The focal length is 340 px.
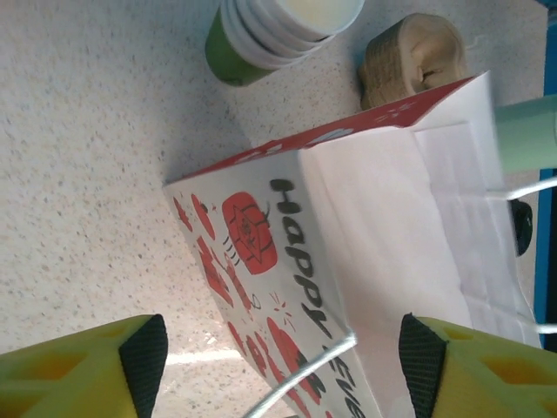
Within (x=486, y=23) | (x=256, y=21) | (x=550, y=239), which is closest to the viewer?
(x=256, y=21)

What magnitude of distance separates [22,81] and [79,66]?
0.157ft

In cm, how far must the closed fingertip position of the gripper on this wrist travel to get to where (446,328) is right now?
4.1

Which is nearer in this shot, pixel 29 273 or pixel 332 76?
pixel 29 273

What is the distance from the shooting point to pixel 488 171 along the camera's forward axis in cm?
16.6

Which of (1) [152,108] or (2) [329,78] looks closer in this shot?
(1) [152,108]

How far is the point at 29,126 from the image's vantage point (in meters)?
0.293

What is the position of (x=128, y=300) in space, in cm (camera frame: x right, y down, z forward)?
(-14.6, 8.9, 32.9)

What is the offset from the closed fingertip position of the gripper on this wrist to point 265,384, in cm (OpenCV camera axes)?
(-1.7, 17.2, 30.2)

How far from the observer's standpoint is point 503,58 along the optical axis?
0.608 meters

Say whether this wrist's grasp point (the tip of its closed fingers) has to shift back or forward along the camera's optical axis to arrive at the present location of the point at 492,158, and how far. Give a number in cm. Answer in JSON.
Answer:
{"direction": "forward", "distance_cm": 7.3}

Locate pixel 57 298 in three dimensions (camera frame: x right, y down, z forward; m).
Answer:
(-0.199, 0.081, 0.303)

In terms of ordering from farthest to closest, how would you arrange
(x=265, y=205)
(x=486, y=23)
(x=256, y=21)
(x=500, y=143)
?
(x=486, y=23) > (x=500, y=143) > (x=256, y=21) > (x=265, y=205)

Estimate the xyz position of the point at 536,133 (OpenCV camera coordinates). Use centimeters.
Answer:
(34.7, -10.1, 45.0)

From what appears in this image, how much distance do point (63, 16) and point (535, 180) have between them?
79.2 cm

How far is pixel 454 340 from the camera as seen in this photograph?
0.241ft

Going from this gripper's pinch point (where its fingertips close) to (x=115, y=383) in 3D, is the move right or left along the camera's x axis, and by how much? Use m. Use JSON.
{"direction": "left", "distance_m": 0.034}

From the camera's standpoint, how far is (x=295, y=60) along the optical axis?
10.79 inches

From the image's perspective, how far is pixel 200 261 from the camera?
0.335 m

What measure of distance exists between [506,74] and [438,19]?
0.334m

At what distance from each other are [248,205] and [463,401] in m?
0.120

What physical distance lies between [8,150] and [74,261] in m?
0.110

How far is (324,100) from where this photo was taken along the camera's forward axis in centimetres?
43.2

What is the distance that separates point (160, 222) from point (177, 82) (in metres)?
0.146

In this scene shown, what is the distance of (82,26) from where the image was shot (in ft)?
1.018

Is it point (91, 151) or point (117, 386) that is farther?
point (91, 151)

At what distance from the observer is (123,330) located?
0.257 feet
